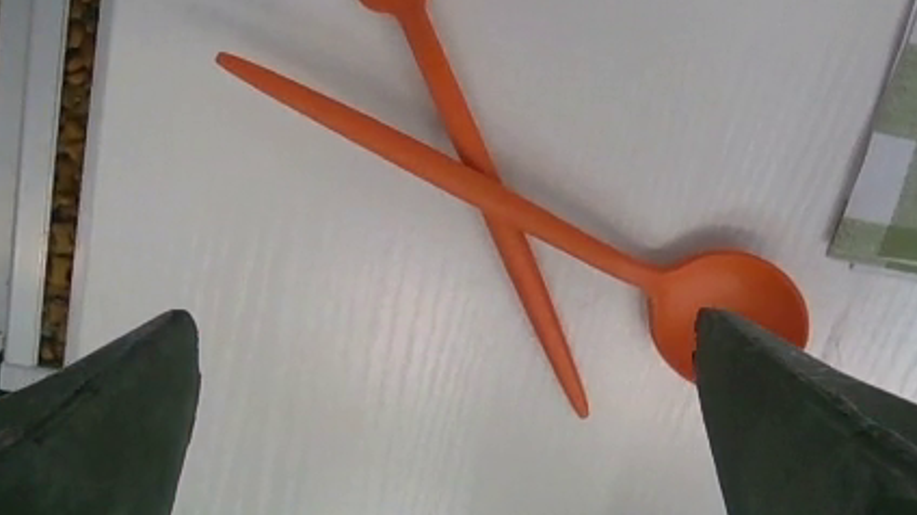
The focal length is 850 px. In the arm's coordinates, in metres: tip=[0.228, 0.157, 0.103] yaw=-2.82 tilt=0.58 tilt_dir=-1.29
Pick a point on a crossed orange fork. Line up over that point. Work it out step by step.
Crossed orange fork: at (418, 31)
Where the gripper would land: (439, 197)
Gap right in the image ~ -0.004 m
Gap up in the image ~ 0.047 m
Image right, in the arm's axes = (cos(yaw), sin(yaw)) = (cos(-2.82), sin(-2.82)) = (-0.949, -0.316)
Image up, in the arm's axes = (-sin(yaw), cos(yaw)) = (0.316, -0.949)
Move = gap right * image right + gap up * image up = -0.004 * (-0.949, -0.316) + 0.047 * (0.316, -0.949) = (0.019, -0.043) m
New position = tip + move = (0.228, 0.157) + (0.019, -0.043) = (0.247, 0.114) m
Length of the move = sqrt(0.019**2 + (-0.043)**2) = 0.047 m
Lined up already (within 0.02 m)? 0.047 >= 0.02, so no
